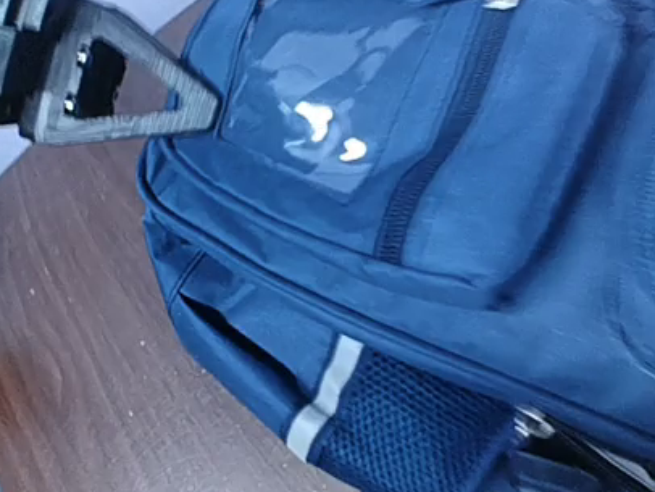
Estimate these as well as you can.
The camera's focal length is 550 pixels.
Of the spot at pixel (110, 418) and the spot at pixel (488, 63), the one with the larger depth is the spot at pixel (110, 418).
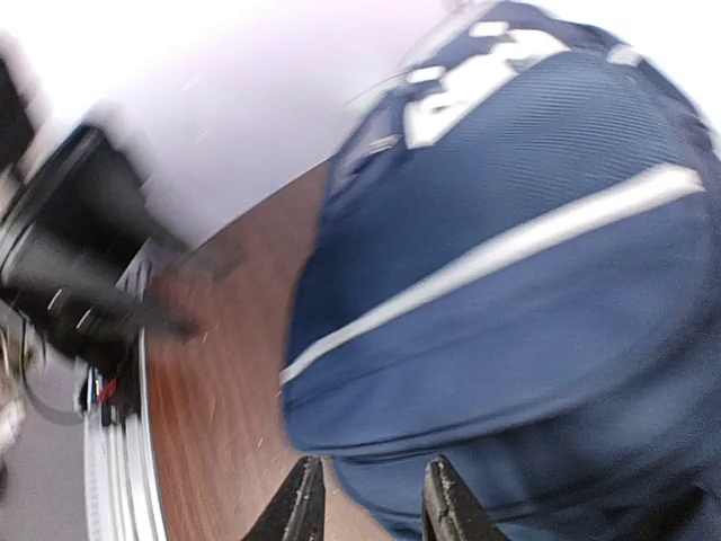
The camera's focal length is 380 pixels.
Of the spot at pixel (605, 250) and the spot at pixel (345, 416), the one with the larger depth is the spot at pixel (345, 416).
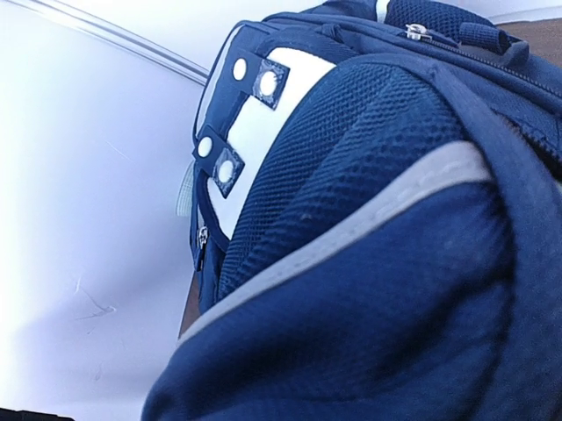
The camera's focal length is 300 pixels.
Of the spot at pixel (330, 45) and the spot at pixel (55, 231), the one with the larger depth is the spot at pixel (55, 231).
